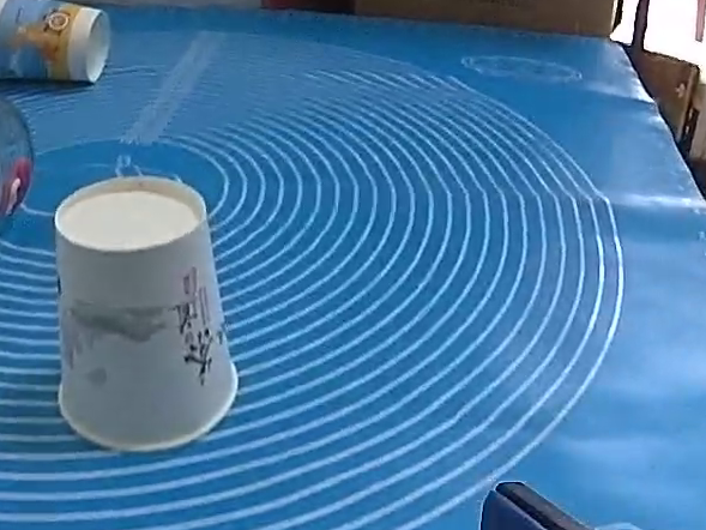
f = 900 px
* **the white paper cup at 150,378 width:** 5cm.
